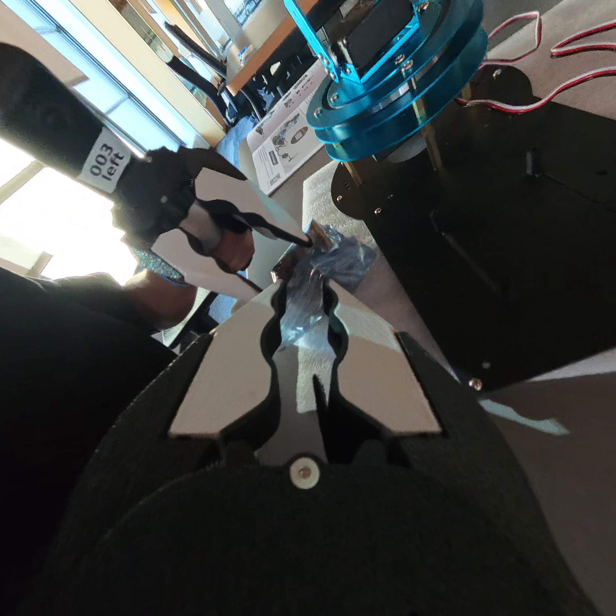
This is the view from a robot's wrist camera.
> What is the depth value of pixel <90, 98>? Round it.
285 cm or so.
> Pixel <26, 573> is how far from the camera? Round it.
Pixel <26, 573> sits about 17 cm away.
> What distance separates pixel <451, 129> from pixel <373, 227>? Round it.
Approximately 10 cm.
> Depth comparison between pixel <15, 237> and pixel <373, 227>: which is farther?
It's pixel <15, 237>.
